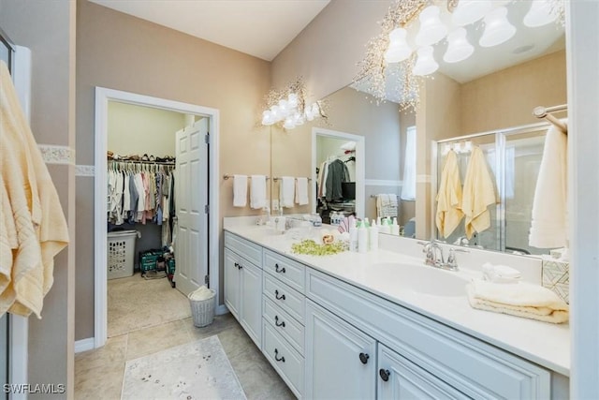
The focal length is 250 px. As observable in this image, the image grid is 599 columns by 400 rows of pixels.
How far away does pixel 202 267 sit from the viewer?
2674 mm

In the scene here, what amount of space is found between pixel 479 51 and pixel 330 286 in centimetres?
135

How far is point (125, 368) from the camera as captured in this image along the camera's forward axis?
1.79m

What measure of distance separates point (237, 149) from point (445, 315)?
2.45 metres

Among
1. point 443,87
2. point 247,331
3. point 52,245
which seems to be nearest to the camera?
point 52,245

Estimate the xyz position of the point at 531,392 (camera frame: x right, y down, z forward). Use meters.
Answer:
(0.55, 0.45, 0.59)

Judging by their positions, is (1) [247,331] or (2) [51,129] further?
(1) [247,331]

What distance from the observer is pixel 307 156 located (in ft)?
7.97

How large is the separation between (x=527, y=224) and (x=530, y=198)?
0.11m

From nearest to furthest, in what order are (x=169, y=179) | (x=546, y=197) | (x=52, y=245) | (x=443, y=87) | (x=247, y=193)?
(x=546, y=197) → (x=52, y=245) → (x=443, y=87) → (x=247, y=193) → (x=169, y=179)

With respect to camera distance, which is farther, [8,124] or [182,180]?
[182,180]

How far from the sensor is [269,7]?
2.11m

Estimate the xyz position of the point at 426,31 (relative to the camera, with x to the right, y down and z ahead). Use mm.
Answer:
(658, -874, 1287)

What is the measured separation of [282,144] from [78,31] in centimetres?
193

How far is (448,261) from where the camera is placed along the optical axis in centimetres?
122

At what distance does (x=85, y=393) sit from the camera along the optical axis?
157 cm

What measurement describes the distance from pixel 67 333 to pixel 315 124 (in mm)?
2159

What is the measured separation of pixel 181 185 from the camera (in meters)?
3.21

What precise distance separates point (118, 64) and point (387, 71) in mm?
2248

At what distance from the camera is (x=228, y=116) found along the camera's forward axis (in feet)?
8.78

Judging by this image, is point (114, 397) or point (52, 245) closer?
point (52, 245)

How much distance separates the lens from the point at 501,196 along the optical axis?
1126 mm

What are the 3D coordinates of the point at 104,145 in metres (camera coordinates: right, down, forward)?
(-1.64, -0.46, 2.09)
